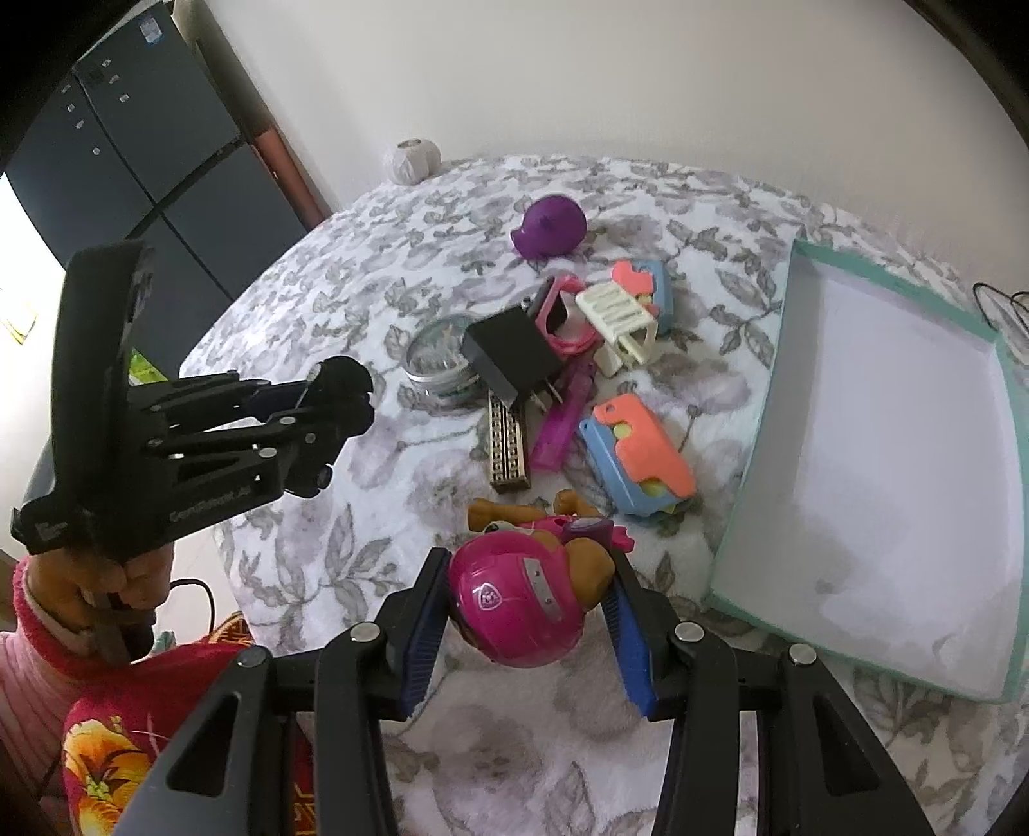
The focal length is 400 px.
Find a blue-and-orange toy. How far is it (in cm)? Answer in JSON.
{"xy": [637, 462], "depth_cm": 19.1}
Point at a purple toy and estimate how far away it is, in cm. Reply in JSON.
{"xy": [552, 230], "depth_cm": 30.6}
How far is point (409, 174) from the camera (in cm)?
59.0
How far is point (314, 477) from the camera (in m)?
0.174
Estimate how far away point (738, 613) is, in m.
0.140
